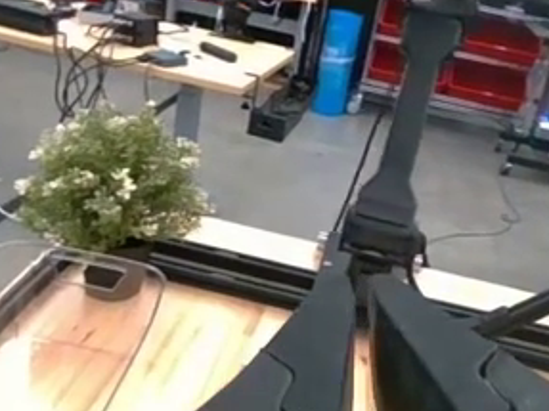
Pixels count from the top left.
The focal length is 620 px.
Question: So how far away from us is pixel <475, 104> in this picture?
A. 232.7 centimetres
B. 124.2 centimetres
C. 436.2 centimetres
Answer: C. 436.2 centimetres

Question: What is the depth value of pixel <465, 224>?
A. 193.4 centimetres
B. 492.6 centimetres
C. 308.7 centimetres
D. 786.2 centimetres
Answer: C. 308.7 centimetres

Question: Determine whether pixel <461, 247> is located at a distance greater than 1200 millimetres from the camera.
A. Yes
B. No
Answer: A. Yes

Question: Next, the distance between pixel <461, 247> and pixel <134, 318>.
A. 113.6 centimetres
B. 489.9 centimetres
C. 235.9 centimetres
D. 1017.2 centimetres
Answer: C. 235.9 centimetres

